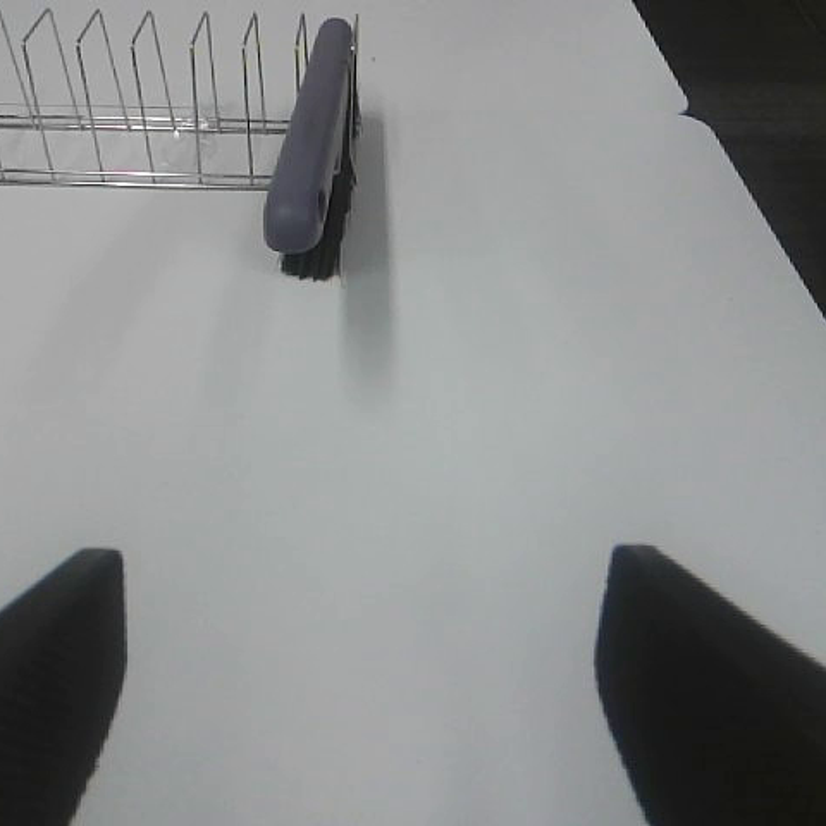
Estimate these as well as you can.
- I need to center on the brush handle. Shift left or right?
- Left
- Along the tool's pointing axis, how far past the tip is the brush handle?
- Roughly 31.9 cm
